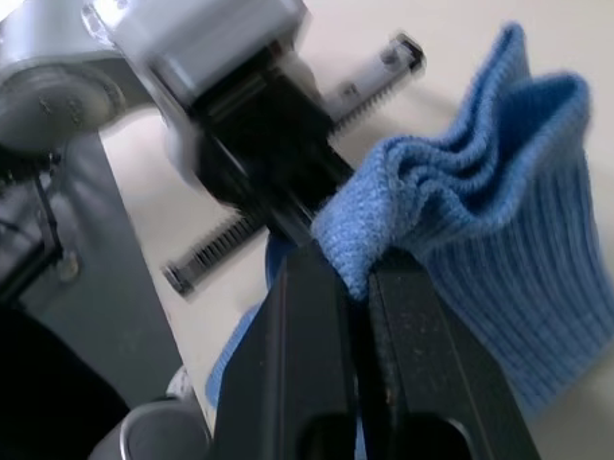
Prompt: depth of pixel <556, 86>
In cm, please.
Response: approx. 10.3 centimeters

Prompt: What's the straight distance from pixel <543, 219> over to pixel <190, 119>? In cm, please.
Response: approx. 9.7 centimeters

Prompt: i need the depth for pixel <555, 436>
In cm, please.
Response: approx. 14.1 centimeters

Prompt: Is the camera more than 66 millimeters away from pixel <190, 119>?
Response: yes

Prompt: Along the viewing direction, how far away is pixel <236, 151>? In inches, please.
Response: approx. 6.3 inches

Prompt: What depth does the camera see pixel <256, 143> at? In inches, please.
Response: approx. 6.4 inches

